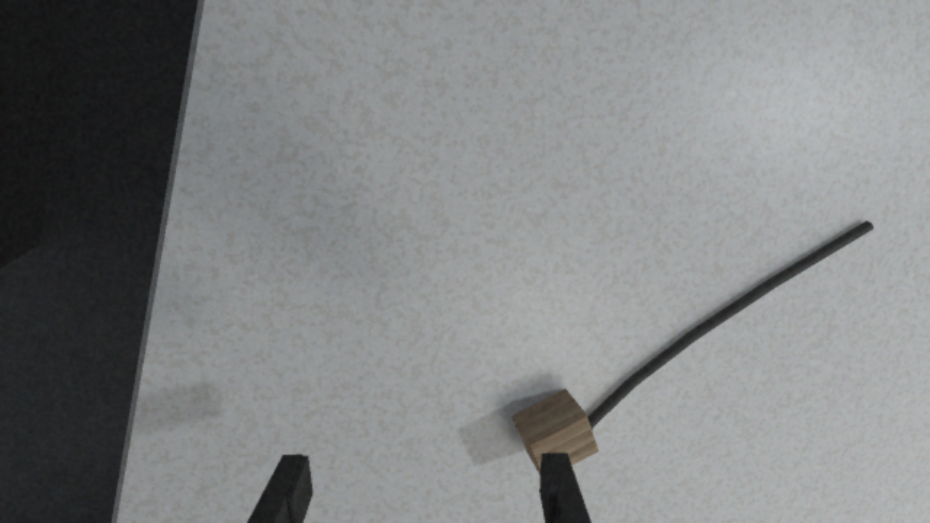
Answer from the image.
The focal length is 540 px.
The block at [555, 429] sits 0.207 m from the camera.
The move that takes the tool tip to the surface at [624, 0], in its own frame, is 0.064 m right, 0.121 m up and 0.084 m forward.
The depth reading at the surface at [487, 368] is 0.213 m.
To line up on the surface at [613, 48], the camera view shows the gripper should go up.
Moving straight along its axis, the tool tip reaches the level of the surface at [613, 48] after 0.083 m.
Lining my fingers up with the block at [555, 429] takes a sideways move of 0.045 m right.
